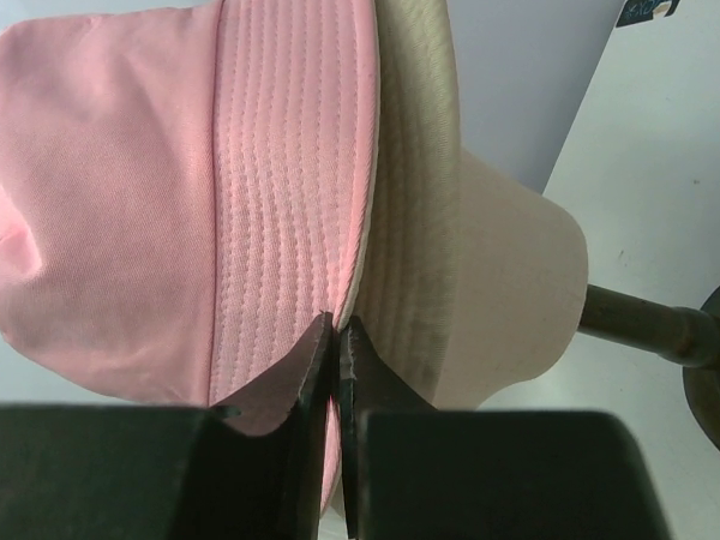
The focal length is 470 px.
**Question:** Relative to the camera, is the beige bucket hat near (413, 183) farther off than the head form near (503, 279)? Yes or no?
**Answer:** no

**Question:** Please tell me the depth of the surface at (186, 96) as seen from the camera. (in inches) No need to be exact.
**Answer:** 7 inches

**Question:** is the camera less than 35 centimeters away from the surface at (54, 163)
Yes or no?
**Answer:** yes

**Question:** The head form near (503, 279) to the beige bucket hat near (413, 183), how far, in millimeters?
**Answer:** 72 millimeters

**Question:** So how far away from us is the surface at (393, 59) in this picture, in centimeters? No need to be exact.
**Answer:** 15 centimeters

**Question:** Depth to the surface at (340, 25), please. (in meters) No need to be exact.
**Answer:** 0.16 meters

